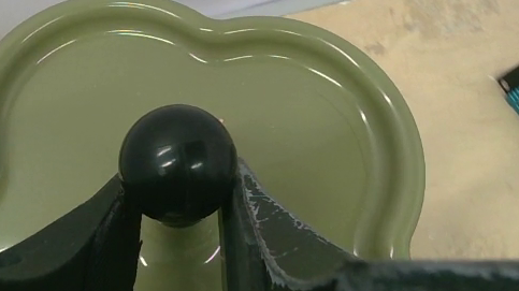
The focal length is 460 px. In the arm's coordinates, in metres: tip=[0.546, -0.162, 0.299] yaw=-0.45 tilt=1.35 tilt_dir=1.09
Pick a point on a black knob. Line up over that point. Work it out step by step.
Black knob: pixel (177, 153)
Spot straight below the gripper: (187, 166)
Offset right in the image: about -0.005 m
Offset up in the image: about -0.011 m (measured parallel to the ground, though from here the point appears above the landing spot)
Image right, in the arm's axes = (cos(yaw), sin(yaw)) = (cos(-0.45), sin(-0.45)) = (0.900, -0.435)
Image up, in the arm's axes = (-sin(yaw), cos(yaw)) = (0.435, 0.900)
Move = offset right * image right + offset up * image up = -0.005 * (0.900, -0.435) + (-0.011) * (0.435, 0.900) = (-0.009, -0.008) m
New position = tip + move = (0.546, -0.162) + (-0.009, -0.008) = (0.537, -0.170) m
Length of the move = sqrt((-0.009)^2 + (-0.008)^2) = 0.012 m
Lined up to begin with (within 0.02 m)? 0.012 < 0.02, so yes
